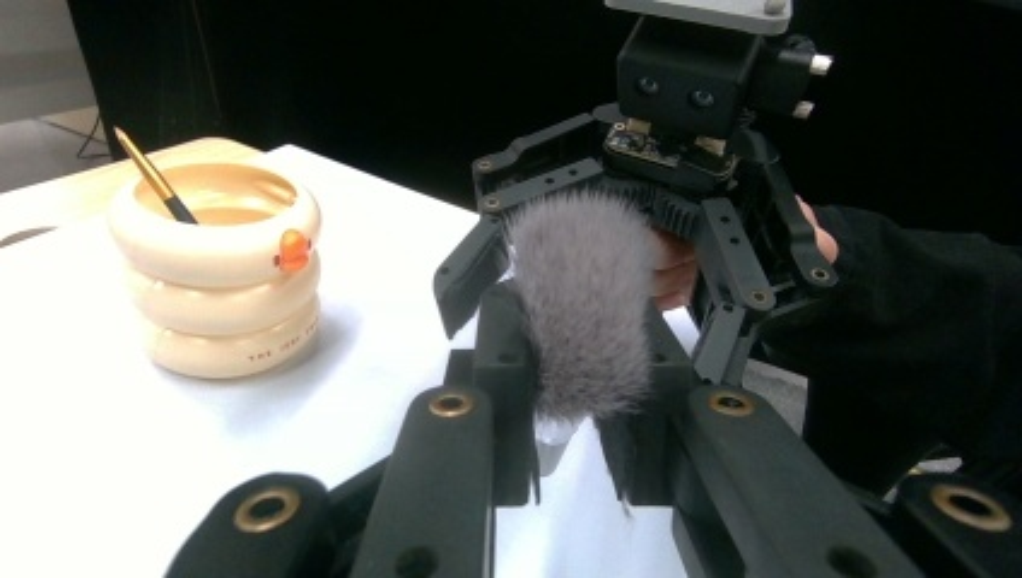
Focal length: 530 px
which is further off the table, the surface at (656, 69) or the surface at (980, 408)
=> The surface at (656, 69)
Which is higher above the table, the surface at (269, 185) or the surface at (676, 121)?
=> The surface at (676, 121)
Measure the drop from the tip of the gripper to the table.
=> 0.177 m
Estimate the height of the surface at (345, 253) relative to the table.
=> 0.000 m
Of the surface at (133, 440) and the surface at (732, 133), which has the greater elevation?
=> The surface at (732, 133)
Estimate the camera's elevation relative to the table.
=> 0.244 m
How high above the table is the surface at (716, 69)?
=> 0.221 m
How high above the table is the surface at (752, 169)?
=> 0.193 m
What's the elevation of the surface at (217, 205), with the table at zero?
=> 0.073 m
